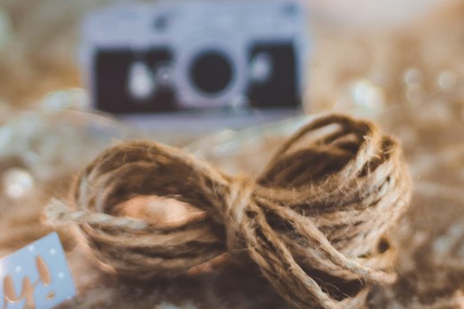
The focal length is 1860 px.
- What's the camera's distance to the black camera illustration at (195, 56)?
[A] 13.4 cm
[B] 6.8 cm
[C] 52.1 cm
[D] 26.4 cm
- C
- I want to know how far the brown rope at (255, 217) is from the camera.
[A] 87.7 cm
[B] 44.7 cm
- B
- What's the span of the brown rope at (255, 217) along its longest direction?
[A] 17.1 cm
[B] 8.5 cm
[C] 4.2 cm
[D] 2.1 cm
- B
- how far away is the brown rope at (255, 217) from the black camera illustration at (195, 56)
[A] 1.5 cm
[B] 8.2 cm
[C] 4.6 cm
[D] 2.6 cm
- B
